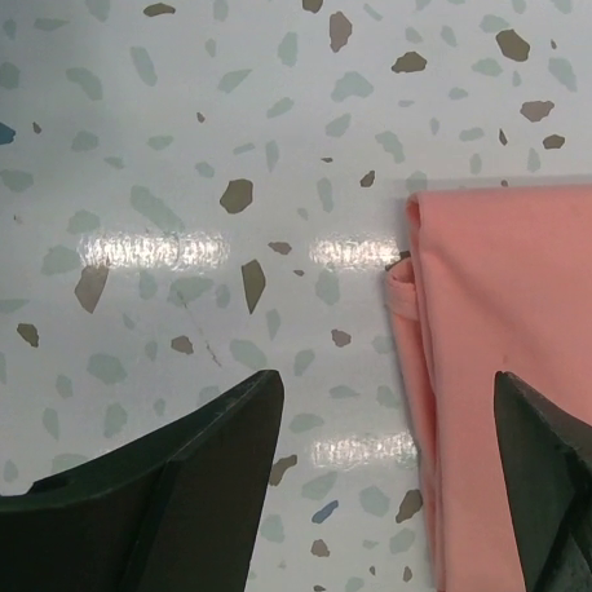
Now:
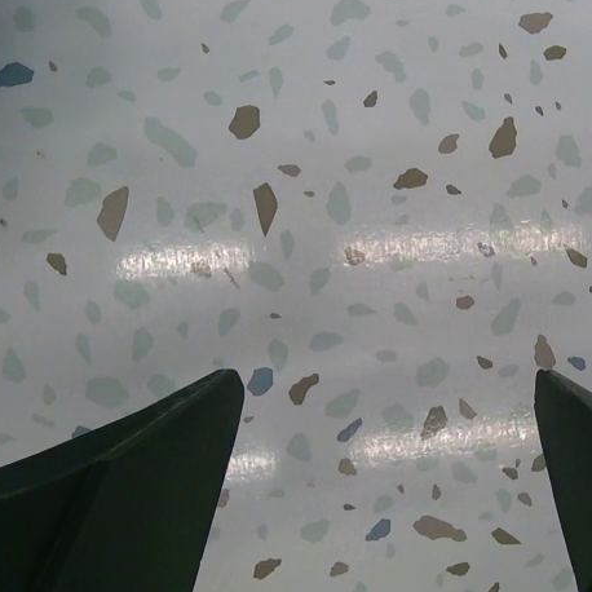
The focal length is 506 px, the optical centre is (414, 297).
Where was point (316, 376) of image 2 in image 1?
[294, 458]
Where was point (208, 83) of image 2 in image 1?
[201, 153]
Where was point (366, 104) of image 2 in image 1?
[363, 183]
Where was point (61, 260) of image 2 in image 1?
[33, 331]
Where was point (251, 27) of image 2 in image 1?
[249, 98]
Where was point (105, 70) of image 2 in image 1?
[93, 134]
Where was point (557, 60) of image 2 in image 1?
[556, 149]
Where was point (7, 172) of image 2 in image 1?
out of view
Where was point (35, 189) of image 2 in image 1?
[9, 255]
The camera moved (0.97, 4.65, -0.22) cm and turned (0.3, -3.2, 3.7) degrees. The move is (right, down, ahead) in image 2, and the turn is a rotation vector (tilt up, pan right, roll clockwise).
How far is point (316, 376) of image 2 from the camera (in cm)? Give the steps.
Same point in image 1: (294, 458)
Lens distortion: small
Corrected for the turn = (294, 458) rotated by (-0.3, 3.2, -3.7) degrees = (334, 466)
Shift in y = 466 − 376 = 90 px
Pixels from centre = 466 − 297 = 169 px
Depth = (focal length × move down − pixels from centre × move ahead) / shift = (506 × 4.65 − 169 × (-0.22)) / 90 = (2352.9 − (-37.18)) / 90 = 2390.08 / 90 = 26.6 cm
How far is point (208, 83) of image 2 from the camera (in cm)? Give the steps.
Same point in image 1: (201, 153)
Lens distortion: small
Corrected for the turn = (201, 153) rotated by (-0.3, 3.2, -3.7) degrees = (225, 172)
Shift in y = 172 − 83 = 89 px
Pixels from centre = 172 − 297 = -125 px
Depth = (focal length × move down − pixels from centre × move ahead) / shift = (506 × 4.65 − (-125) × (-0.22)) / 89 = (2352.9 − 27.5) / 89 = 2325.4 / 89 = 26.1 cm
